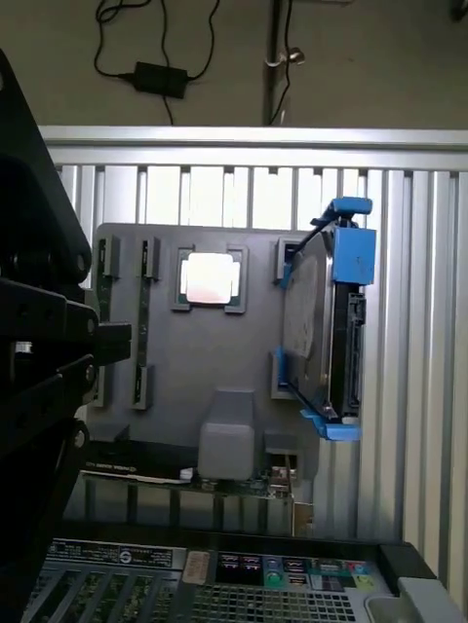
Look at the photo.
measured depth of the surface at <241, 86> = 1204 millimetres.
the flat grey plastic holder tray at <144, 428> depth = 336 millimetres.
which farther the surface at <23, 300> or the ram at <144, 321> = The ram at <144, 321>.
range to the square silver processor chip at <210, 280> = 323 millimetres.
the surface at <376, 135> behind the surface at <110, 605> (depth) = 59 millimetres.
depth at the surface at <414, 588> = 264 millimetres.
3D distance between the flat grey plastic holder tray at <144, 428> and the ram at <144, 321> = 94 millimetres.
